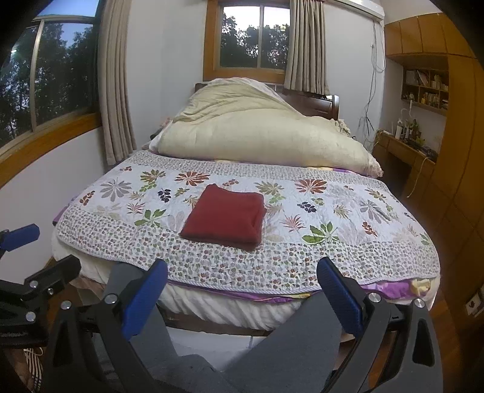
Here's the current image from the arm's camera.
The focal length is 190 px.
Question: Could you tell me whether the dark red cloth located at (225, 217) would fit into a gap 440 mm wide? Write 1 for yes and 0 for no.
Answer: 1

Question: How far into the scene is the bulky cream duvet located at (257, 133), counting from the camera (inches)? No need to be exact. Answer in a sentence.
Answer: The depth of the bulky cream duvet located at (257, 133) is 40 in.

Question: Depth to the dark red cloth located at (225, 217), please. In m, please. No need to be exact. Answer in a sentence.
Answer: The camera is separated from the dark red cloth located at (225, 217) by 0.57 m.

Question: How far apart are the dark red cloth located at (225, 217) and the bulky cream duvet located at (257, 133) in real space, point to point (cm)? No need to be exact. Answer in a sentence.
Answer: Going straight from the dark red cloth located at (225, 217) to the bulky cream duvet located at (257, 133) covers 65 cm.

